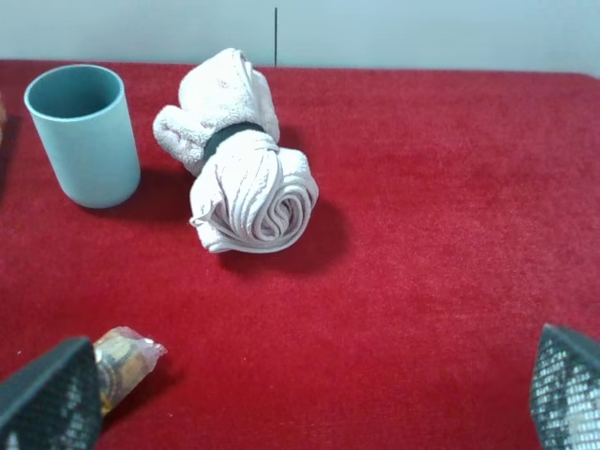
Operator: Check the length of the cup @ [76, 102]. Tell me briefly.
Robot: I'd say 0.120 m.
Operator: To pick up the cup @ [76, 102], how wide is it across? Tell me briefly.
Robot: Looks like 0.069 m.
